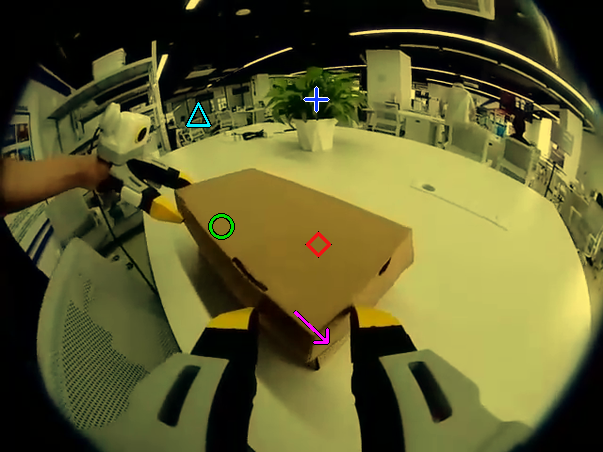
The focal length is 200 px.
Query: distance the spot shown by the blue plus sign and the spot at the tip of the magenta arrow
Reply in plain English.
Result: Looks like 63.4 centimeters.
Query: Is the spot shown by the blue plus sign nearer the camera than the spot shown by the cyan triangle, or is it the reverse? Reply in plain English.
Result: The spot shown by the blue plus sign is nearer.
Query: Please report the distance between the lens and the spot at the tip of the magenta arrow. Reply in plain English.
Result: The depth is 10.3 centimeters.
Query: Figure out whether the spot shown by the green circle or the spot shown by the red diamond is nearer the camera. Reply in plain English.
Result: The spot shown by the red diamond, it seems.
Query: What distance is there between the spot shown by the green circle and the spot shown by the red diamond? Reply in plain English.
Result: Somewhere around 8.8 centimeters.
